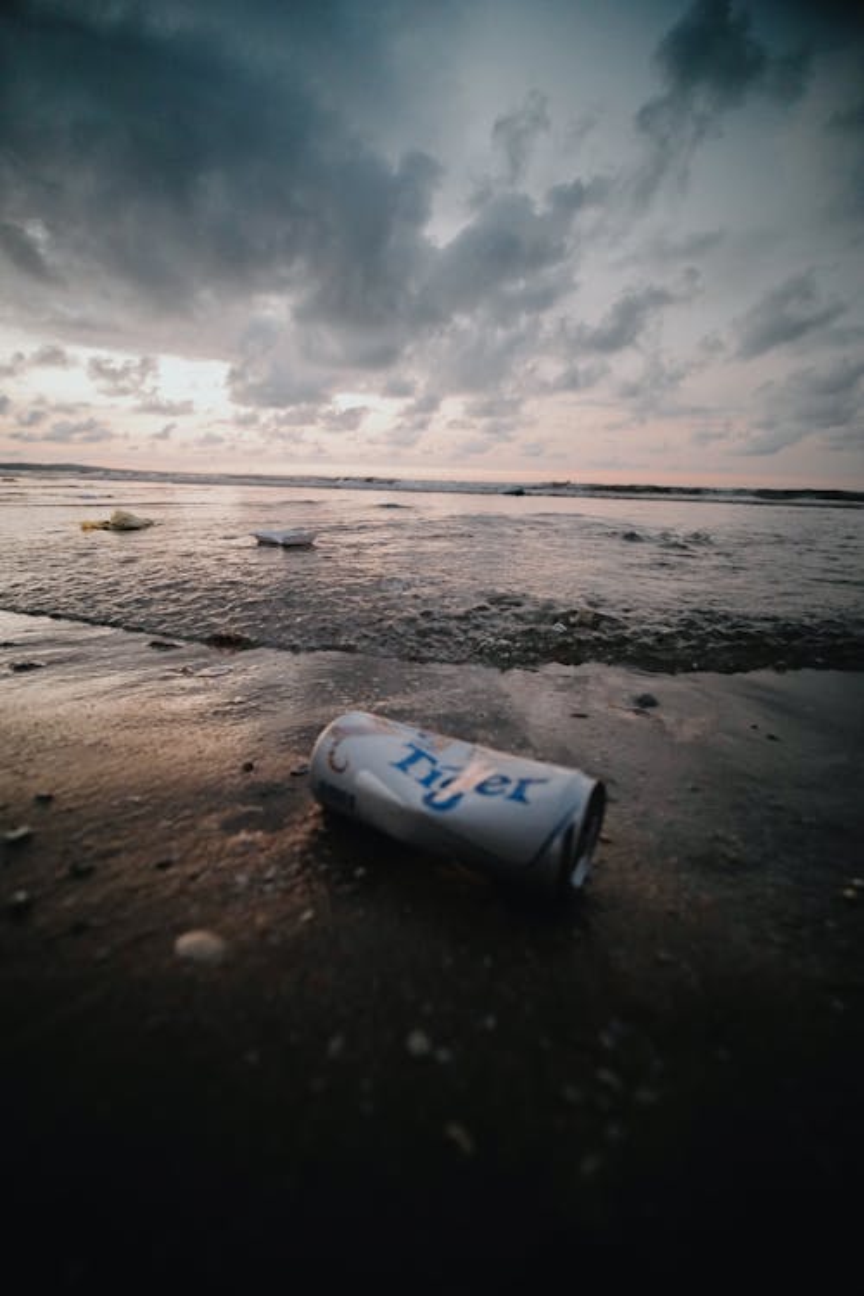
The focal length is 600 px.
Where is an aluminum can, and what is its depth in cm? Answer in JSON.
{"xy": [462, 800], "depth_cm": 27.4}
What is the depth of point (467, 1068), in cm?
21.2
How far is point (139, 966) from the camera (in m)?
0.24
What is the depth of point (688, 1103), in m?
0.20
